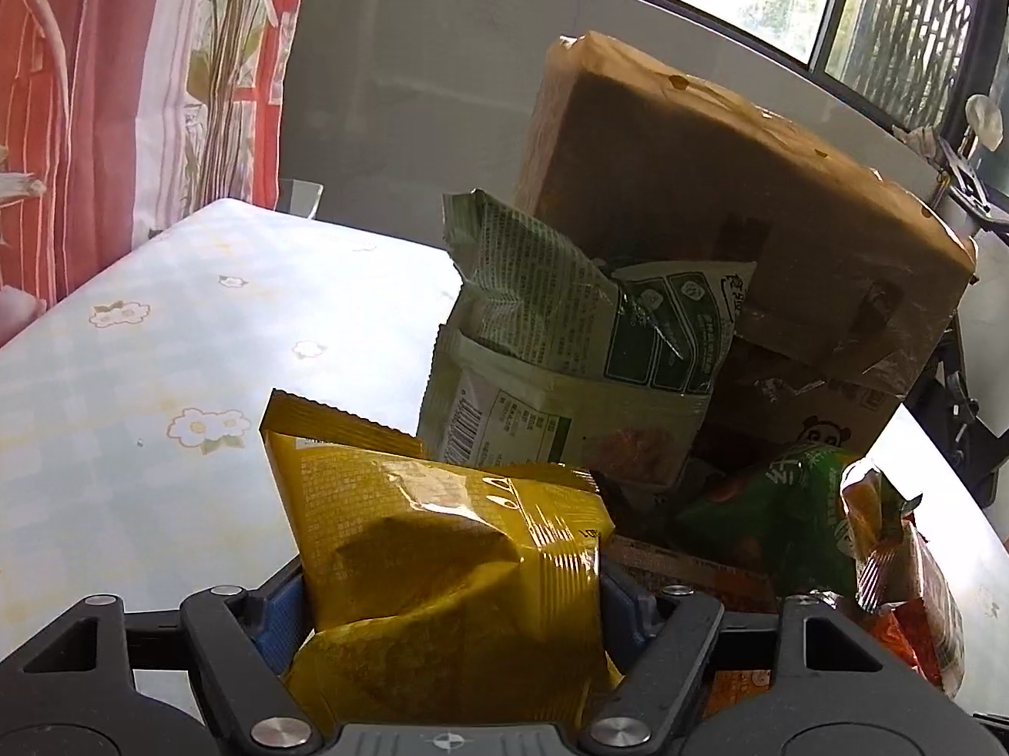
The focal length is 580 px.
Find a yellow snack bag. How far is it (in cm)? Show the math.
Pixel: (450, 582)
Edges: (302, 561), (597, 556)
Apparent size = √((597 - 302)² + (561 - 556)²) = 295 px
Real size ≈ 6.4 cm
Distance = focal length · real size / apparent size = 580 · 6.4 / 295 = 12.6 cm
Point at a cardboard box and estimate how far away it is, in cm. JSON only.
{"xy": [647, 162], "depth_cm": 25.7}
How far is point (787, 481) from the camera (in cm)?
25.2
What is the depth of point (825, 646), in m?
0.078
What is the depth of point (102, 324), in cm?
34.5
